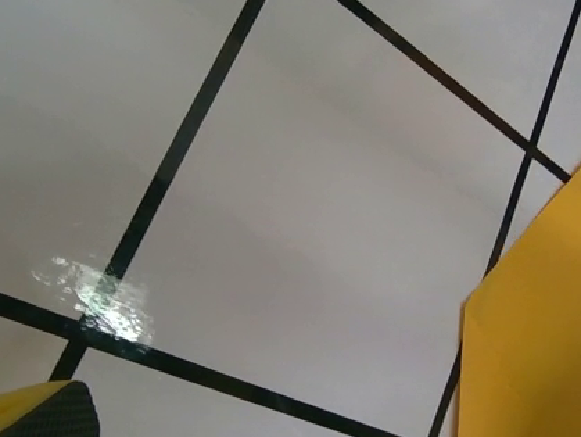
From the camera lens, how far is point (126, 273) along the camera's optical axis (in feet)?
0.392

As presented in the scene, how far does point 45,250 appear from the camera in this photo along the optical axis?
0.113 metres

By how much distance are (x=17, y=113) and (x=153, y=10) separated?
0.116ft

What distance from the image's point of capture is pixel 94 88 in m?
0.117

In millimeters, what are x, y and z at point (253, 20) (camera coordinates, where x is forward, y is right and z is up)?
(131, -9, 47)

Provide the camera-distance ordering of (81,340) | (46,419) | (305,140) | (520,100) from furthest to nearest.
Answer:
(520,100) > (305,140) > (81,340) > (46,419)

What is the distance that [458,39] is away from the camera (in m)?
0.159

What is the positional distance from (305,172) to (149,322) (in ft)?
0.166

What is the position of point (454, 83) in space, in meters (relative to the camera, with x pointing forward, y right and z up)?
(0.159, 0.049, 0.040)

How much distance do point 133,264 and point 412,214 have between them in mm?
75

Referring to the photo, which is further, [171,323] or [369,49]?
[369,49]

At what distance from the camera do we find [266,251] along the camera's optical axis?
133 mm

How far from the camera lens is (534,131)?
174 millimetres

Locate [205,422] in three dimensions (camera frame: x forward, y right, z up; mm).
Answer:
(127, -19, -46)

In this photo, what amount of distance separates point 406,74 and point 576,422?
13.4 cm

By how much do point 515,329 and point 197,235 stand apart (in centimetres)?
10.7

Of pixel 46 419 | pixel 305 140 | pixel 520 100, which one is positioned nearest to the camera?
pixel 46 419

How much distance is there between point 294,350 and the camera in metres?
0.136

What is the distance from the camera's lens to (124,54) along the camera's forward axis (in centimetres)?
11.9

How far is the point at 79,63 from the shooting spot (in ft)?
0.378

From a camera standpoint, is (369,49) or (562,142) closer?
(369,49)

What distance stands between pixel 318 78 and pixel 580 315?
126mm

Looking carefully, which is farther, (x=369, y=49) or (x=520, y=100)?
(x=520, y=100)
